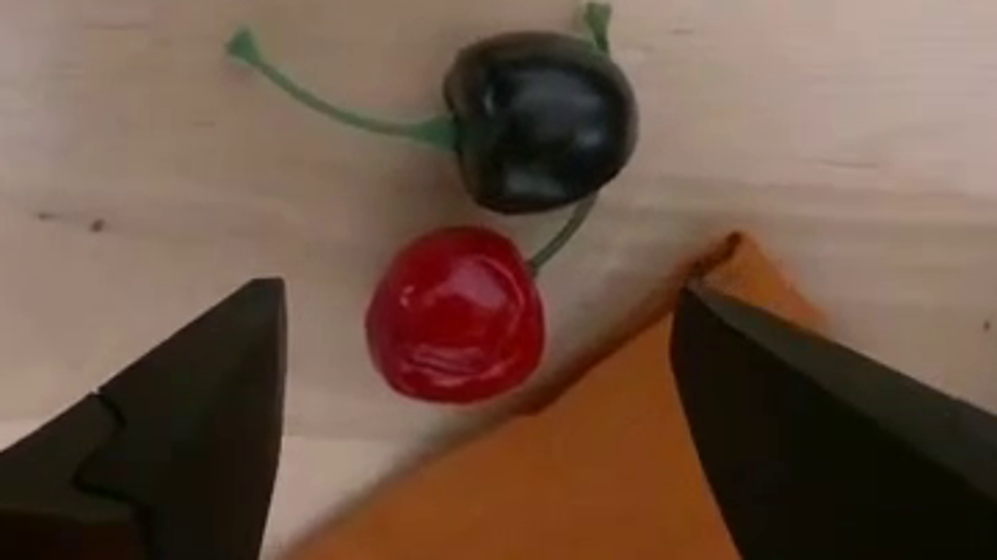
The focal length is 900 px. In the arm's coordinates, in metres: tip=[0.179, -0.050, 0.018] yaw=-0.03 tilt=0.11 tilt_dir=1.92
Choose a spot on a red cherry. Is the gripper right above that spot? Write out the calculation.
Red cherry: at (457, 313)
Spot straight below the gripper: (466, 281)
Gap right in the picture ≈ -0.001 m
Gap up in the picture ≈ -0.005 m
Picture right, in the arm's axes = (cos(yaw), sin(yaw)) = (cos(-0.03), sin(-0.03)) = (1.000, -0.030)
Picture up, in the arm's axes = (-sin(yaw), cos(yaw)) = (0.030, 1.000)
Move = gap right × picture right + gap up × picture up = -0.001 × (1.000, -0.030) + (-0.005) × (0.030, 1.000) = (-0.001, -0.005) m
New position = tip + move = (0.179, -0.050) + (-0.001, -0.005) = (0.178, -0.055) m
Length of the move = √((-0.001)² + (-0.005)²) = 0.005 m
Lined up (within 0.02 m)? 0.005 < 0.02, so yes
